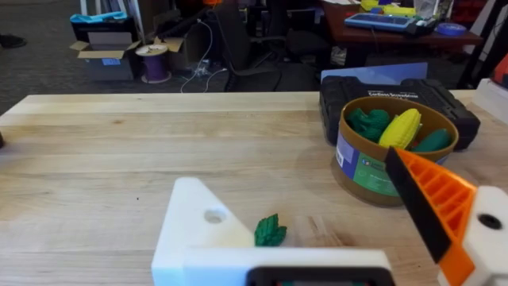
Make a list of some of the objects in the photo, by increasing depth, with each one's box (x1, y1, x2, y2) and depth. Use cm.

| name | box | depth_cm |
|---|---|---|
| green toy leaf | [255, 214, 287, 246] | 32.3 |
| brown round tub | [336, 96, 459, 207] | 35.8 |
| yellow toy corn | [379, 108, 421, 149] | 36.1 |
| brown wooden desk | [0, 91, 508, 286] | 42.9 |
| black plastic tool case | [320, 76, 480, 150] | 52.4 |
| blue tape roll | [437, 23, 467, 36] | 138.5 |
| brown wooden desk | [321, 1, 483, 68] | 139.2 |
| blue electronic device | [344, 13, 415, 33] | 142.0 |
| black office chair | [211, 2, 318, 92] | 143.7 |
| black office chair | [267, 0, 332, 70] | 222.3 |
| cardboard box | [70, 32, 141, 80] | 276.3 |
| cable spool | [136, 44, 171, 83] | 293.9 |
| cardboard box | [154, 24, 210, 71] | 311.7 |

